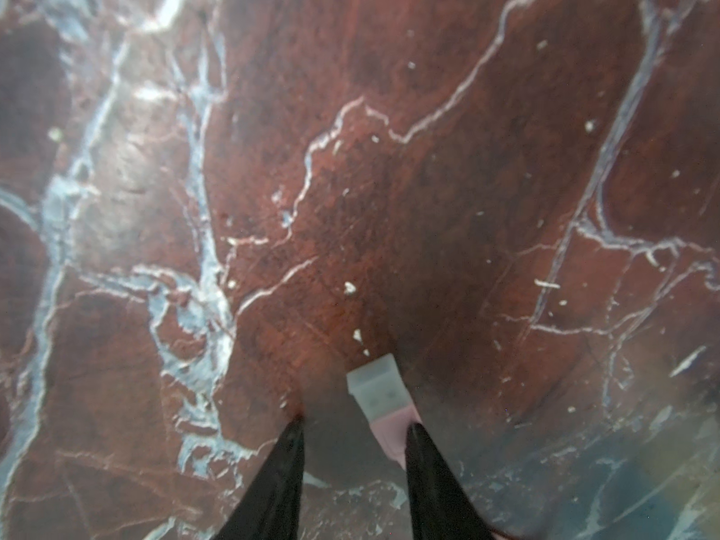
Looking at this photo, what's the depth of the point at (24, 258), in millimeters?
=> 67 millimeters
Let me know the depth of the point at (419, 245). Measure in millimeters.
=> 82 millimeters
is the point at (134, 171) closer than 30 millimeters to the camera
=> no
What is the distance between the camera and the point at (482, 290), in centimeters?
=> 9.2 centimeters
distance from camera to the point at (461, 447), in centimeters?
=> 11.8 centimeters
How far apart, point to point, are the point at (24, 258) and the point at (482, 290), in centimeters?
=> 11.5 centimeters
